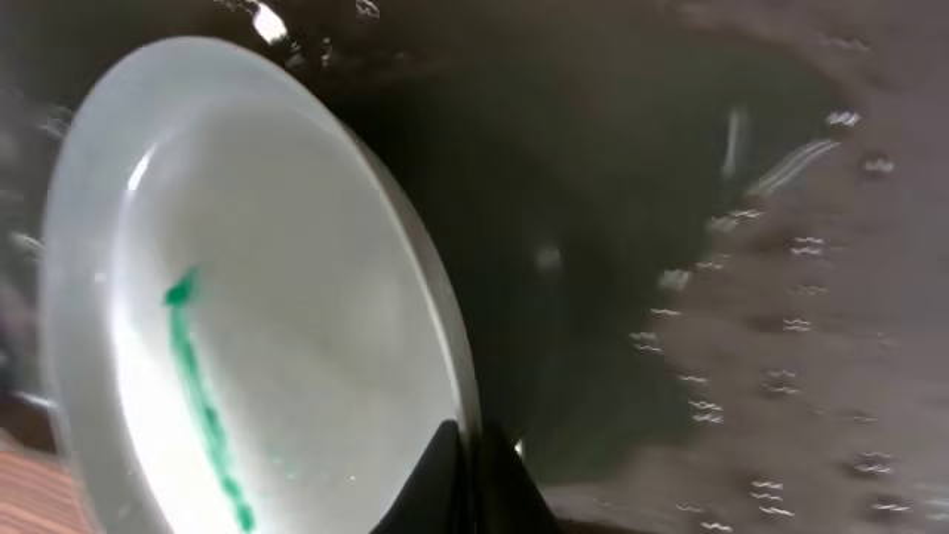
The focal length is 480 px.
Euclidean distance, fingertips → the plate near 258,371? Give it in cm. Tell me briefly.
roughly 8.1cm
